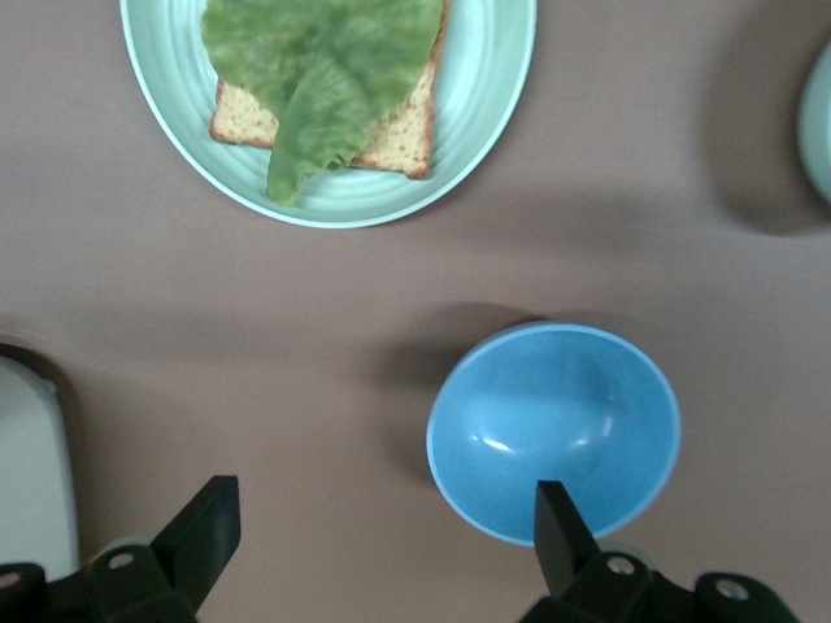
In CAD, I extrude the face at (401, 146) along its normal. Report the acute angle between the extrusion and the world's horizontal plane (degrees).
88°
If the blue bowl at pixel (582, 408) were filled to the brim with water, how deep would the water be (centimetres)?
5 cm
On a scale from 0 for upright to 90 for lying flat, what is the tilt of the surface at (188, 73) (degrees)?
64°
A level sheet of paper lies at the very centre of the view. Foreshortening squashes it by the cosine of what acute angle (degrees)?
16°
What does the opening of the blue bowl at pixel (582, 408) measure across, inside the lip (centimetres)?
13 cm
